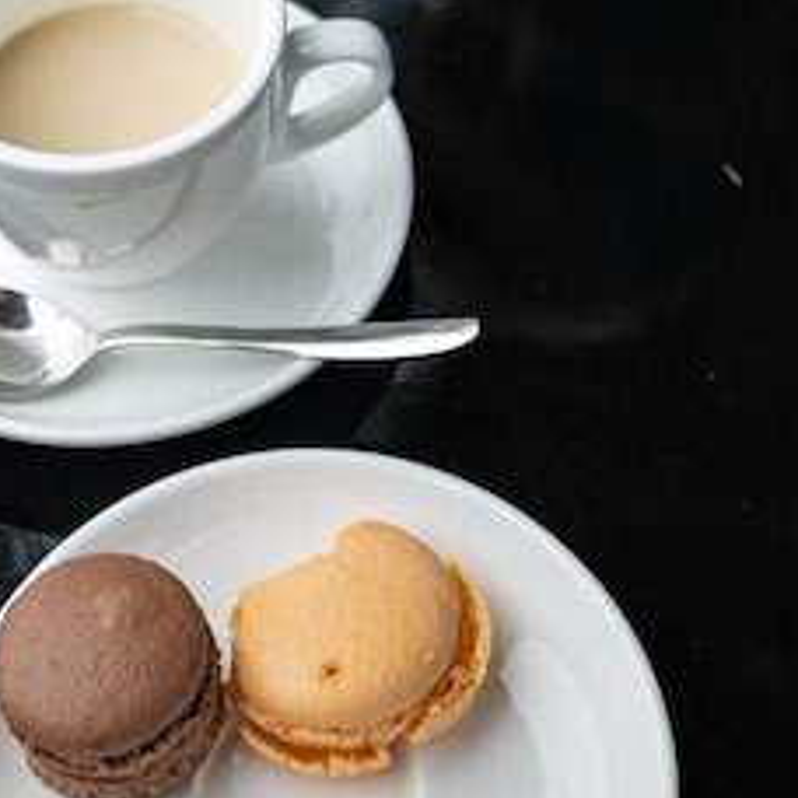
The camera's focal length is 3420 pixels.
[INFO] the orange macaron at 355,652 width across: 4.1 cm
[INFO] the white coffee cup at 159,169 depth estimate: 70.9 cm
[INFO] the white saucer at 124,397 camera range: 73.5 cm
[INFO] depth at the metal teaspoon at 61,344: 74.0 cm
